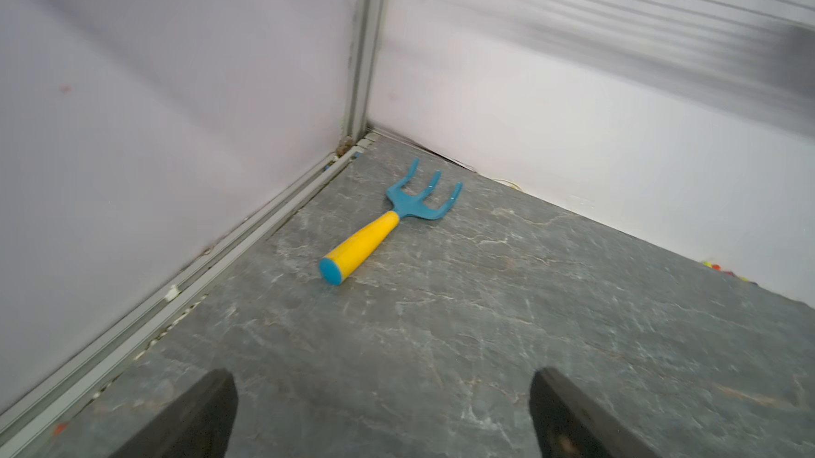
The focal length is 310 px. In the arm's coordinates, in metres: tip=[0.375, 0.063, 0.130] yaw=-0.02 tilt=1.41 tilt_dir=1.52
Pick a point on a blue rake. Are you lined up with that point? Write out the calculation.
Blue rake: pixel (390, 227)
Spot straight below the gripper: below the picture
Error right in the picture ≈ 0.034 m
Error up in the picture ≈ 0.200 m
Picture right, in the arm's axes = (cos(yaw), sin(yaw)) = (cos(-0.02), sin(-0.02)) = (1.000, -0.020)
Picture up, in the arm's axes = (-sin(yaw), cos(yaw)) = (0.020, 1.000)
Move = error right × picture right + error up × picture up = 0.034 × (1.000, -0.020) + 0.200 × (0.020, 1.000) = (0.038, 0.199) m
Target = tip + move = (0.375, 0.063) + (0.038, 0.199) = (0.413, 0.262) m
Length of the move = √(0.038² + 0.199²) = 0.203 m
Lined up (within 0.02 m)? 0.203 ≥ 0.02, so no
